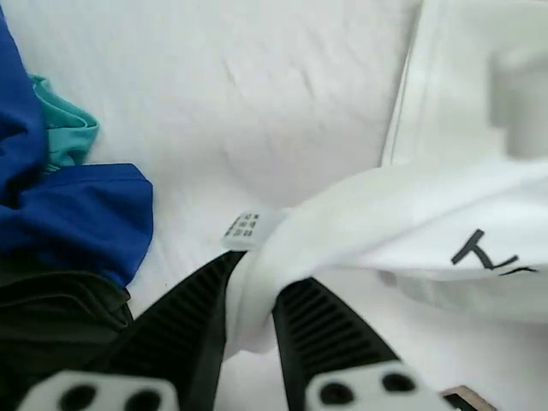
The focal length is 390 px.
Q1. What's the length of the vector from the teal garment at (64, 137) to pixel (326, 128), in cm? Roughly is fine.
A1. ~14 centimetres

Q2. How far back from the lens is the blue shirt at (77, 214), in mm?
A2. ~194 millimetres

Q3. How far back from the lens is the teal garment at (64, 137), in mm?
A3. ~207 millimetres

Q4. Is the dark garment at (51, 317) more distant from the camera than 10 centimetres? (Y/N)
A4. Y

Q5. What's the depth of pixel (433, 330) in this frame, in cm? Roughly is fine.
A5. ~22 centimetres

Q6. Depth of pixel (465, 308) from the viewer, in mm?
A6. ~215 millimetres

